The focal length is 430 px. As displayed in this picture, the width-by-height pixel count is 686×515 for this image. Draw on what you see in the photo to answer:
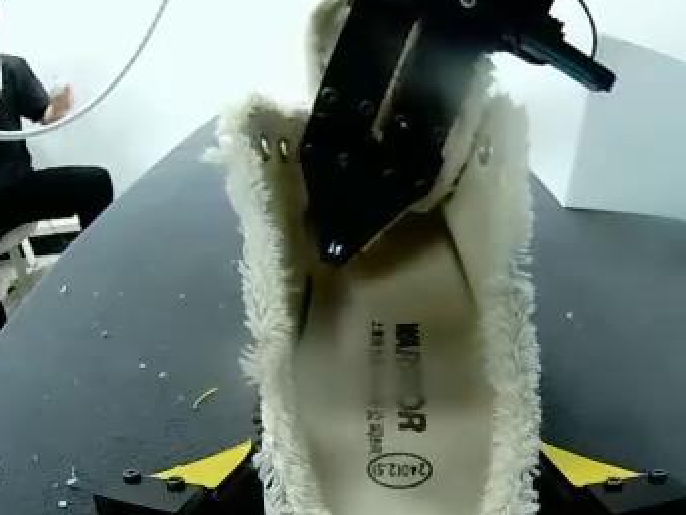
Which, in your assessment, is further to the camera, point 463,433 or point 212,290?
point 212,290

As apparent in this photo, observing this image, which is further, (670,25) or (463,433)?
(670,25)

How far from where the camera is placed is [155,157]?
1543 mm

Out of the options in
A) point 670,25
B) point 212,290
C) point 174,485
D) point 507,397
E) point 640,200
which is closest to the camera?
point 174,485

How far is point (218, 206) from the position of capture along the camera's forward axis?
30.2cm

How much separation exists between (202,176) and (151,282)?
0.16m

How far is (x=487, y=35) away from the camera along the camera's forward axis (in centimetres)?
11.0

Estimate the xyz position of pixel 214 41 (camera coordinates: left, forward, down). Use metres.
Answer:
(0.467, 1.302, -0.757)

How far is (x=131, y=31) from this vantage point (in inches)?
48.34

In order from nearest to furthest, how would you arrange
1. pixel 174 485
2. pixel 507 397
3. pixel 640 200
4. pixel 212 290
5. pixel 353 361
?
pixel 174 485 < pixel 507 397 < pixel 353 361 < pixel 212 290 < pixel 640 200

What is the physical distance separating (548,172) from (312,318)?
0.28 m

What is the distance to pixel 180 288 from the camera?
0.21m

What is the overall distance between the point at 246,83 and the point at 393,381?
4.803 feet

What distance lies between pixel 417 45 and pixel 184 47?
4.952 ft

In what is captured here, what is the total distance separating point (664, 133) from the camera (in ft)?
0.83

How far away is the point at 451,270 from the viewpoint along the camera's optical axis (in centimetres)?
15.3

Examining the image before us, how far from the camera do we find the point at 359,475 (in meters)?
0.10

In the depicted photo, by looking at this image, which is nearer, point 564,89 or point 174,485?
point 174,485

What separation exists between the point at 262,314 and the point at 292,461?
36mm

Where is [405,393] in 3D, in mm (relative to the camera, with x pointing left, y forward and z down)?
(-19, 124, 41)

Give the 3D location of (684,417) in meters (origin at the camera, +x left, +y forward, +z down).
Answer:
(-0.144, 0.127, 0.065)

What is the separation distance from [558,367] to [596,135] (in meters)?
0.20

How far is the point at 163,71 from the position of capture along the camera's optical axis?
135.7 centimetres
